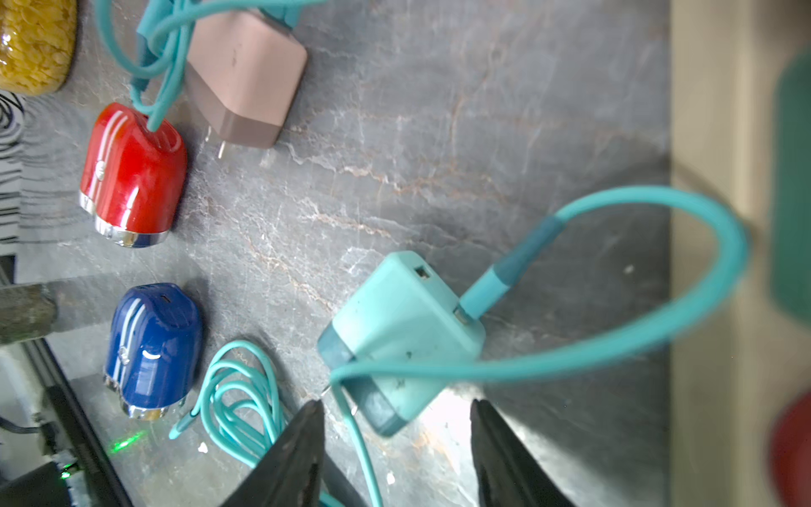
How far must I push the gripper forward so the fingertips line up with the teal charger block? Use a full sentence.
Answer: The along-axis distance from the fingertips to the teal charger block works out to 7 mm.
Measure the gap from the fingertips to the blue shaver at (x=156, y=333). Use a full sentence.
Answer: The gap between the jaw tips and the blue shaver at (x=156, y=333) is about 147 mm.
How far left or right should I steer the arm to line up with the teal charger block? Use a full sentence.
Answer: The lateral shift required before the jaws line up with the teal charger block is 1 mm to the left.
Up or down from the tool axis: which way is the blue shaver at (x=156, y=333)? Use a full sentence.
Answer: In the gripper's own frame, pointing straight at the blue shaver at (x=156, y=333) requires the gripper to move down.
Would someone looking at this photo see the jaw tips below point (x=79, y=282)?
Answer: Yes.
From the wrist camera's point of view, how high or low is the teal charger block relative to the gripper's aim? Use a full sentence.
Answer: The gripper's vertical error to the teal charger block, expressed in its own frame, is 30 mm up.
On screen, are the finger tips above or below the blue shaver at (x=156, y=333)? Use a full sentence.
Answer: The finger tips appear below the blue shaver at (x=156, y=333) in the image.
